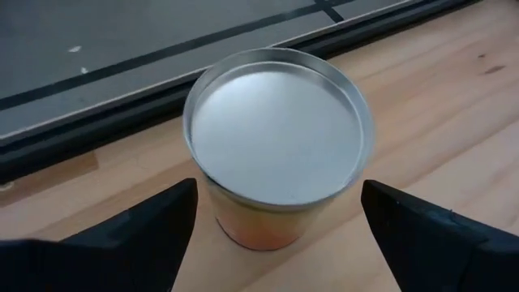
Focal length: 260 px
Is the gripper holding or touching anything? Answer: The gripper's fingers are open on either side of a can, and it doesn't look to be gripping it yet.
left/right + up/down from the gripper axis to the spot at (276,142) Answer: 0.5 cm to the left and 2.9 cm up.
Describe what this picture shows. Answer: A can with a plain silver top stands on a light wooden surface between two black gripper fingers, with a dark-edged grey panel behind it.
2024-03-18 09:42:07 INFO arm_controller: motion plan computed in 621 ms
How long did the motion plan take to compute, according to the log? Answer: 621 ms
Along the viewing direction, how far away is the spot at (276,142)? Answer: 8.1 cm.
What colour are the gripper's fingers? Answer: Black
